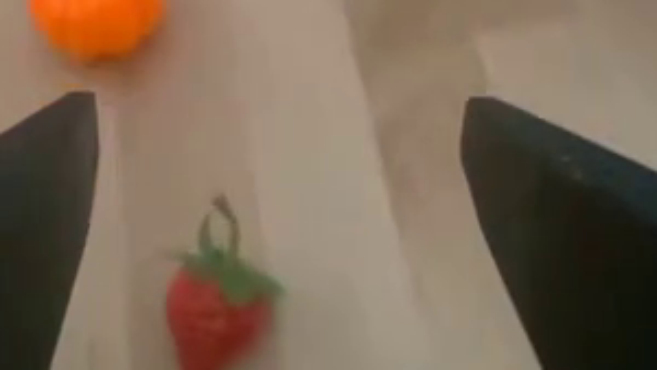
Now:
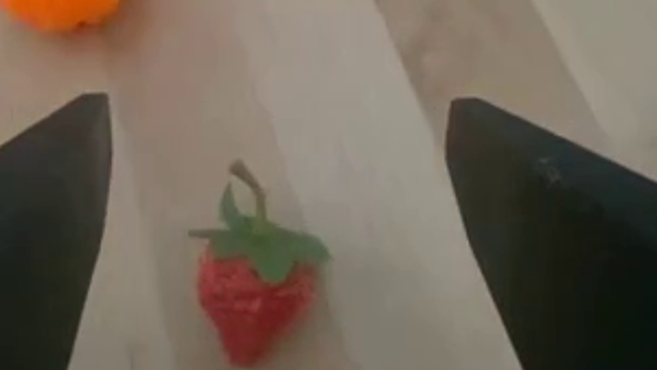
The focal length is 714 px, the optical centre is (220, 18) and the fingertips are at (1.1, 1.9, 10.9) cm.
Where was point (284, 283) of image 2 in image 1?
[246, 308]
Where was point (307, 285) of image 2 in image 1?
[263, 319]
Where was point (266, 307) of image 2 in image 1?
[225, 330]
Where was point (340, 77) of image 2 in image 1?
[321, 145]
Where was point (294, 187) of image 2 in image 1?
[265, 232]
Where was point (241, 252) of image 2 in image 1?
[211, 277]
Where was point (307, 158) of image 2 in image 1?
[281, 209]
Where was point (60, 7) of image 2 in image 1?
[89, 38]
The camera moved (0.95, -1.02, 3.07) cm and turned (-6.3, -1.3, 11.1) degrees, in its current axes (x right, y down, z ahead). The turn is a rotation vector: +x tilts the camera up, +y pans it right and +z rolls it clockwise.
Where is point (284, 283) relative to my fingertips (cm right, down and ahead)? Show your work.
Match in image 1: (246, 308)
Lens distortion: small
Corrected for the turn = (246, 308) rotated by (6.3, 1.3, -11.1) degrees = (307, 210)
Shift in y = 210 - 283 = -73 px
Pixels from centre = 210 - 18 = 192 px
Depth = (focal length × move down - pixels from centre × move ahead) / shift = (714 × (-1.02) - 192 × 3.07) / (-73) = (-728.28 - 589.44) / (-73) = -1317.72 / (-73) = 18.1 cm
Right of the camera = (x - centre x) × depth / focal length = (284 - 220) × 18.1 / 714 = 1.6 cm
Down from the camera = (y - centre y) × depth / focal length = (283 - 18) × 18.1 / 714 = 6.7 cm
Offset = (right, down, depth) - fingertips = (1.6, 6.7, 18.1) - (1.1, 1.9, 10.9) = (0.5, 4.8, 7.2) cm
Would the fingertips close on that exact spot? no
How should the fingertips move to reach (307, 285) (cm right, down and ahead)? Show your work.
Match in image 1: (263, 319)
Lens distortion: small
Corrected for the turn = (263, 319) rotated by (6.3, 1.3, -11.1) degrees = (325, 217)
Shift in y = 217 - 285 = -68 px
Pixels from centre = 217 - 18 = 199 px
Depth = (focal length × move down - pixels from centre × move ahead) / shift = (714 × (-1.02) - 199 × 3.07) / (-68) = (-728.28 - 610.93) / (-68) = -1339.21 / (-68) = 19.7 cm
Right of the camera = (x - centre x) × depth / focal length = (307 - 220) × 19.7 / 714 = 2.4 cm
Down from the camera = (y - centre y) × depth / focal length = (285 - 18) × 19.7 / 714 = 7.4 cm
Offset = (right, down, depth) - fingertips = (2.4, 7.4, 19.7) - (1.1, 1.9, 10.9) = (1.3, 5.5, 8.8) cm
Would the fingertips close on that exact spot? no
